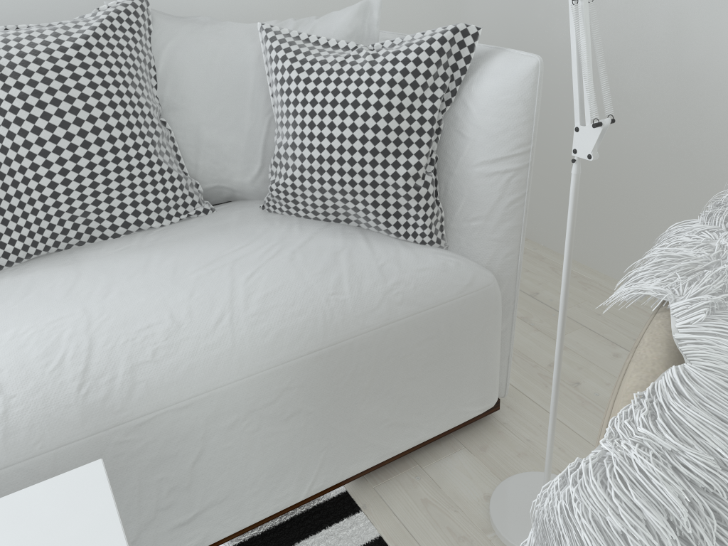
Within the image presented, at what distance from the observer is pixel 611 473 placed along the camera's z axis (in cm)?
38

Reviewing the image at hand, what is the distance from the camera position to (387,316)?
111 centimetres

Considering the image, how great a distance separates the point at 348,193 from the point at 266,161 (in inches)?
10.7

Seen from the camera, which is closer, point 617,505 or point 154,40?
point 617,505

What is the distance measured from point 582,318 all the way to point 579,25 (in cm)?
112

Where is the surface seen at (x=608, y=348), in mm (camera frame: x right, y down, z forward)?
(627, 194, 1614)

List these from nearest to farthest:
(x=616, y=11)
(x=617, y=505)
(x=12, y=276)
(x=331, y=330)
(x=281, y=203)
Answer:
(x=617, y=505)
(x=331, y=330)
(x=12, y=276)
(x=281, y=203)
(x=616, y=11)

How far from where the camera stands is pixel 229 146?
4.57ft

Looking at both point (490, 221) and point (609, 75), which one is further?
point (609, 75)

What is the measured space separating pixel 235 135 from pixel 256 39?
218 mm

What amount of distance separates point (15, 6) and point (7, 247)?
74 cm

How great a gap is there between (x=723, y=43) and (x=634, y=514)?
1.43 meters

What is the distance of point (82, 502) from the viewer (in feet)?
1.92

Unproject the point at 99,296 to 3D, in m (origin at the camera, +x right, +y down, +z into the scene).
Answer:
(-0.44, 0.04, 1.05)

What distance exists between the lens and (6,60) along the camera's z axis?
1174 millimetres

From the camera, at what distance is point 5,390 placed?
0.89m

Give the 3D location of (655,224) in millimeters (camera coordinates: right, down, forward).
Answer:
(809, -135, 1752)

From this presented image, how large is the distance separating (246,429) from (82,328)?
301 mm

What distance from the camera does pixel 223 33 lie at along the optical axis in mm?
1394

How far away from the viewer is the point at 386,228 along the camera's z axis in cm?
126

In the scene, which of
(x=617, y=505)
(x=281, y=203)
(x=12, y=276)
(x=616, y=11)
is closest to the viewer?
(x=617, y=505)

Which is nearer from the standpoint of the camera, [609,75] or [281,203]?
[281,203]

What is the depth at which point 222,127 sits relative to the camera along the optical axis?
1.38 metres
